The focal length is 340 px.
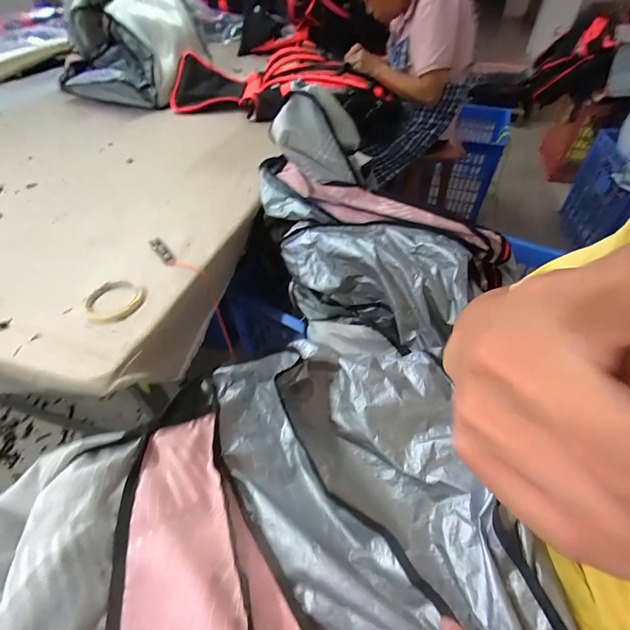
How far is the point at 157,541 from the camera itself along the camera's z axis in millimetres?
310

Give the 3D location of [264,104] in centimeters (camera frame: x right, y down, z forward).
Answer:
(-16.7, -69.9, 112.4)

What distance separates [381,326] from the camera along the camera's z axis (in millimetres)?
689

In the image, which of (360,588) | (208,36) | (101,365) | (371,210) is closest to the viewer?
(360,588)

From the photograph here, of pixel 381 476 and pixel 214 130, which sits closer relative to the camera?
pixel 381 476

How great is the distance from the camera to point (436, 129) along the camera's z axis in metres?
1.27

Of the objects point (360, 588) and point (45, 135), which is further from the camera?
point (45, 135)

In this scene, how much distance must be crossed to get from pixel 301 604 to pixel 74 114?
1.46 meters

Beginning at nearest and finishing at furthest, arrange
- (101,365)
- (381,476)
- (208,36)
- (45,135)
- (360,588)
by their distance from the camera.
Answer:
1. (360,588)
2. (381,476)
3. (101,365)
4. (45,135)
5. (208,36)

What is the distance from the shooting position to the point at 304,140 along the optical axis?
2.123ft

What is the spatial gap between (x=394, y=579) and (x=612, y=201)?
6.790 feet

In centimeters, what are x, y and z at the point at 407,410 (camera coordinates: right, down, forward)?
(11.3, 11.7, 41.4)

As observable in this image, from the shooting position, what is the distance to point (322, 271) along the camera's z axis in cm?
63.9

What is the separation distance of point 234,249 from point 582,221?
193.4 cm

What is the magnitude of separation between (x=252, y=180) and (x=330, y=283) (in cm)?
38.3

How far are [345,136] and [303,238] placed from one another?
9.88 inches

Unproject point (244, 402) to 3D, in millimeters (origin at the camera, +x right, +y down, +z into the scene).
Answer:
(-89, 111, 426)

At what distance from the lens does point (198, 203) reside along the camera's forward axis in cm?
88.5

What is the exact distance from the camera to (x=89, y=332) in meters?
0.52

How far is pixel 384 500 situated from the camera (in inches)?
15.43

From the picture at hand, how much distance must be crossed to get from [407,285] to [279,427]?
1.045ft

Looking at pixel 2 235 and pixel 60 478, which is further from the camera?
pixel 2 235

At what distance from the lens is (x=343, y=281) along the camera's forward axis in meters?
0.65
